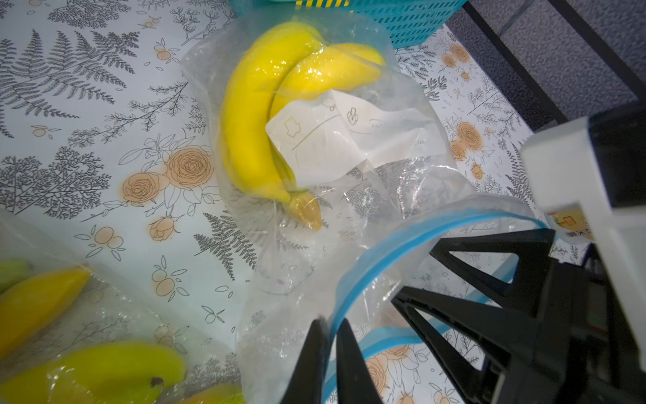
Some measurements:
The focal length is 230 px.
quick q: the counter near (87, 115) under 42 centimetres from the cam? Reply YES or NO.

YES.

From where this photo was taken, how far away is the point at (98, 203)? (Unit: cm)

18.3

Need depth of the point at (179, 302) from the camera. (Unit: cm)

17.6

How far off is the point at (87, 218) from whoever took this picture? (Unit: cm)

17.8

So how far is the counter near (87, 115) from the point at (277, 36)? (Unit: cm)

18.5

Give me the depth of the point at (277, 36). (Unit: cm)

17.2

